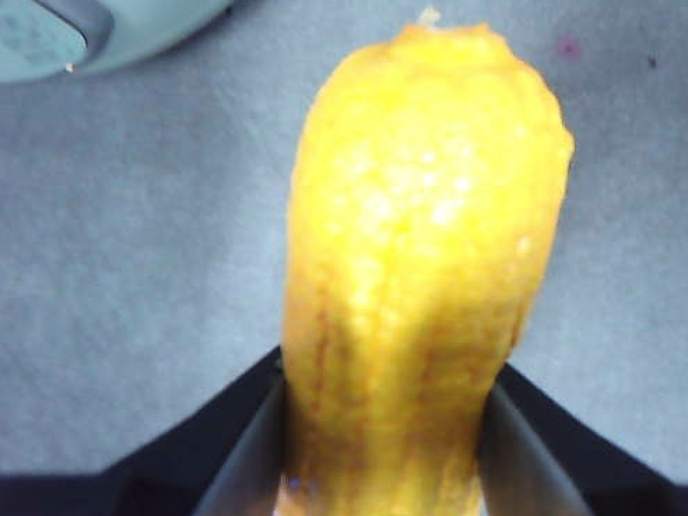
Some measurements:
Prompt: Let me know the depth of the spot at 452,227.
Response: 94 mm

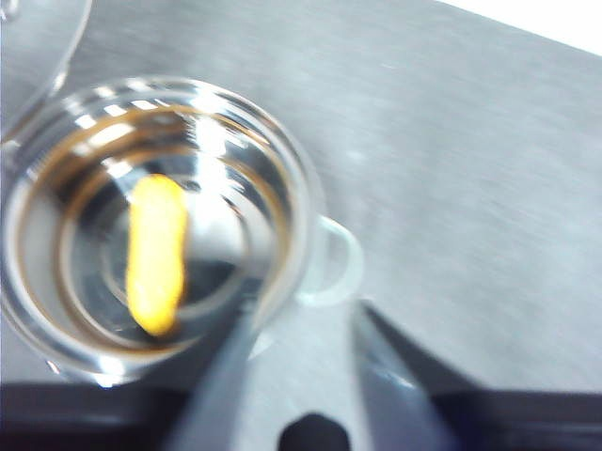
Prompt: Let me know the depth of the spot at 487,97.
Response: 575 mm

